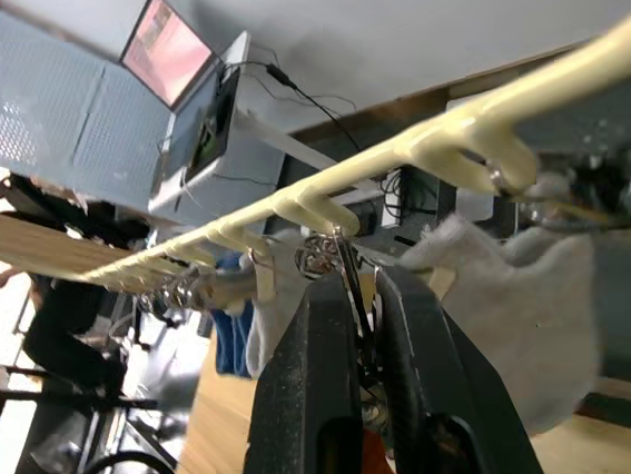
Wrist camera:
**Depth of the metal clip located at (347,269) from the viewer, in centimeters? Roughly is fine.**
10 cm.

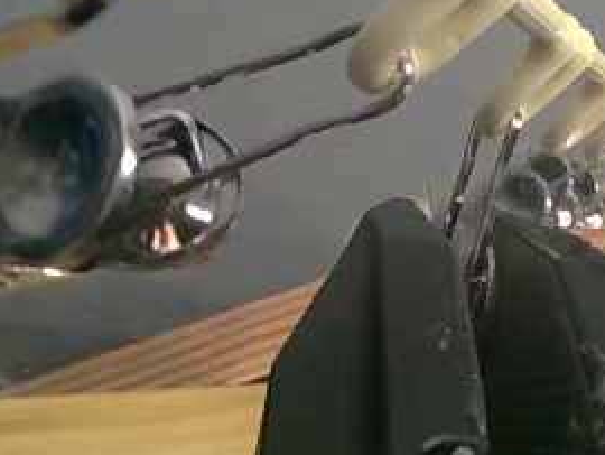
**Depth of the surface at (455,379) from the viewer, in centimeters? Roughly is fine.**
7 cm.

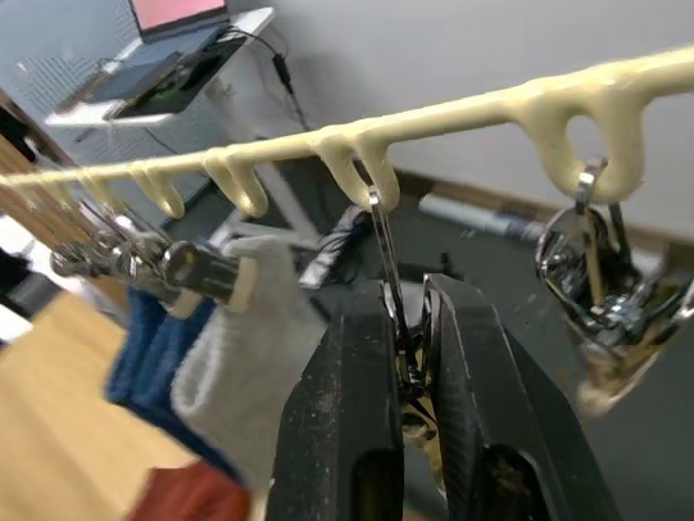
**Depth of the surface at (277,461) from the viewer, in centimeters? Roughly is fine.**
6 cm.

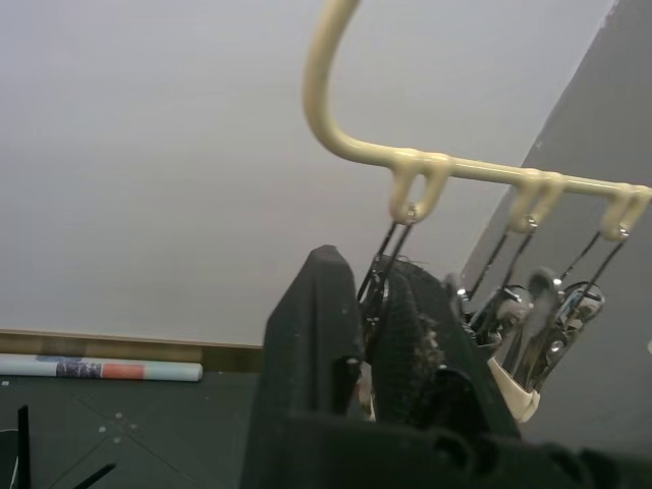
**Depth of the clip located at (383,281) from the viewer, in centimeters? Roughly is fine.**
9 cm.

